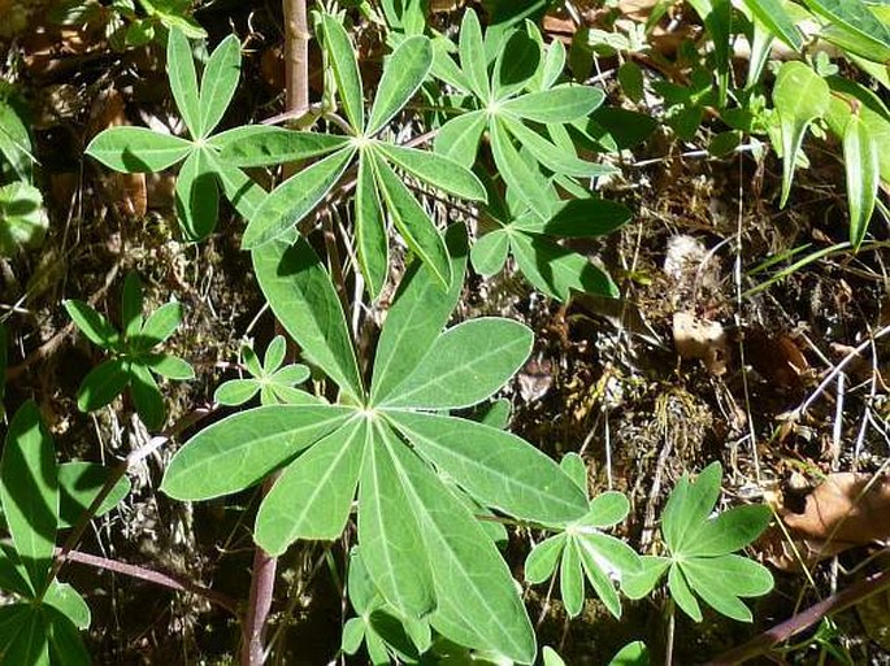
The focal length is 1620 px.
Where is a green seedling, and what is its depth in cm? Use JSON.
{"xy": [586, 549], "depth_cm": 43.3}
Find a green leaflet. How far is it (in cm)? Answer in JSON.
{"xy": [495, 468], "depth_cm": 35.4}
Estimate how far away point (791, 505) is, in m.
0.518
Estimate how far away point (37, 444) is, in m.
0.391
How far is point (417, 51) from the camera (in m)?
0.364
